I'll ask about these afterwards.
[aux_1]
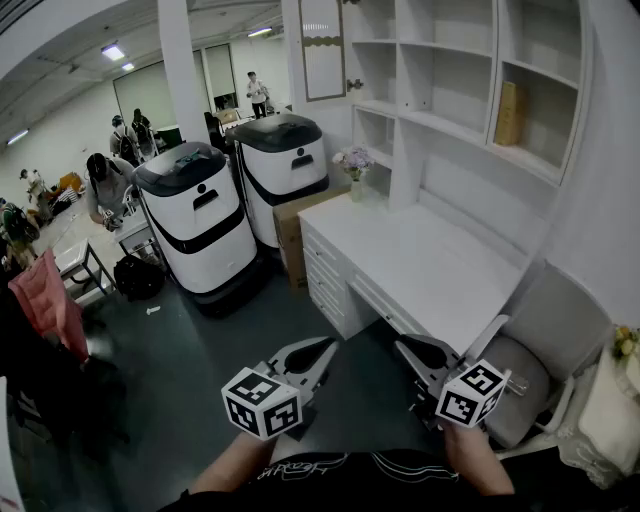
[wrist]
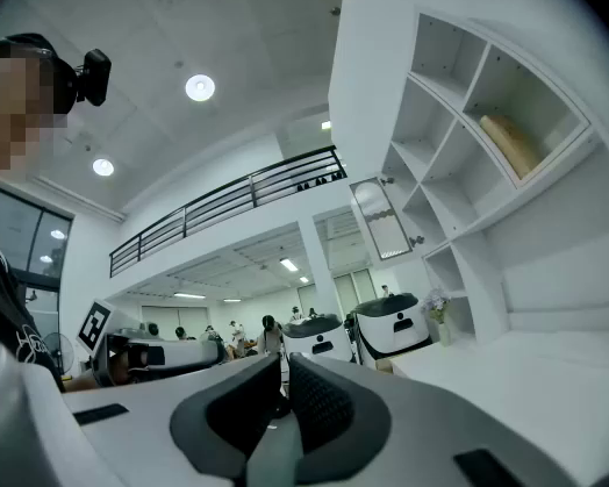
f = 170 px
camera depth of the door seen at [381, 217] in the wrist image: 1.1 m
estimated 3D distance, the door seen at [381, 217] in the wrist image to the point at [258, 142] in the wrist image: 3.9 m
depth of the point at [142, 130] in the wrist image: 2.7 m
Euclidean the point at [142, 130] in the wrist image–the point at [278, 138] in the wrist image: 3.2 m
